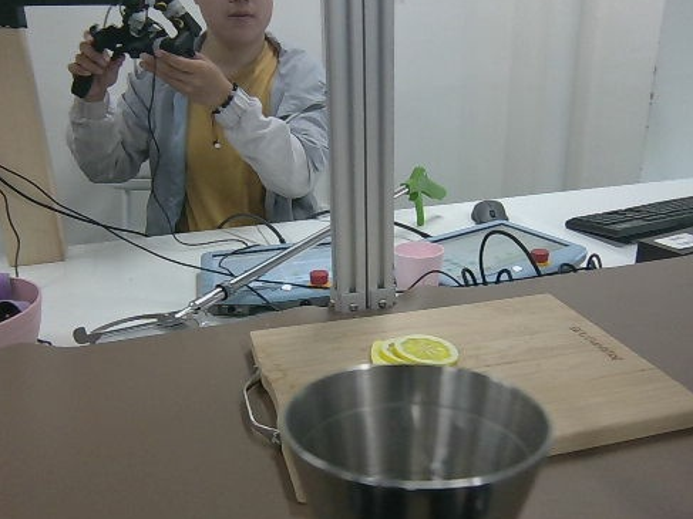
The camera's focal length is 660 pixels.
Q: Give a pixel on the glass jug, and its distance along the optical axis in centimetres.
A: There isn't a glass jug in this view.
